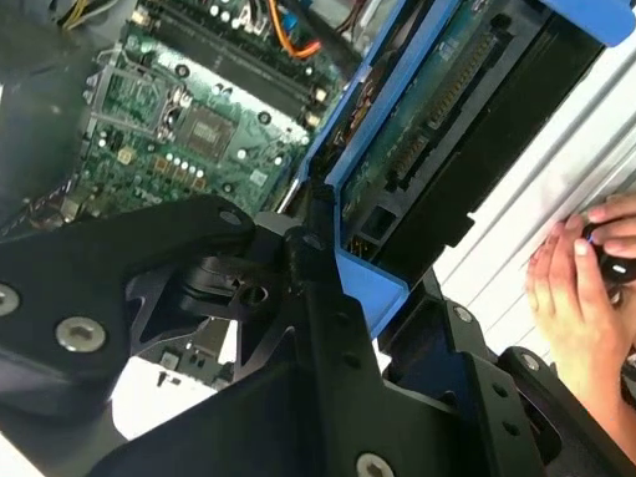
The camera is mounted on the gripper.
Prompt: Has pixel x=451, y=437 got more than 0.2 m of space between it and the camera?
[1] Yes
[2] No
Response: 2

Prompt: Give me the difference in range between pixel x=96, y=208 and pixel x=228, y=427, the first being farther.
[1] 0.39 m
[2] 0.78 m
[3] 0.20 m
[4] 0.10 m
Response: 1

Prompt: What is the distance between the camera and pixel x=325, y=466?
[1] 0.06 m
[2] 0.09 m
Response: 1

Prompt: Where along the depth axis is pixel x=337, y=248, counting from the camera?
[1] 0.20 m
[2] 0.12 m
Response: 2

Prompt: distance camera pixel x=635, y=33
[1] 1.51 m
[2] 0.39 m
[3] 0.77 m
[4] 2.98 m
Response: 2

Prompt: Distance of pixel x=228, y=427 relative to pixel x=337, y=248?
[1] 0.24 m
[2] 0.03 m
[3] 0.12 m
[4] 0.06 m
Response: 4

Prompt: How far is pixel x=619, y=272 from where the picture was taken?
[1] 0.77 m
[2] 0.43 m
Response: 2

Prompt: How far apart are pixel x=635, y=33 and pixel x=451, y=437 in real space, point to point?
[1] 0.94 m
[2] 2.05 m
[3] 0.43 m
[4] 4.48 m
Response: 3

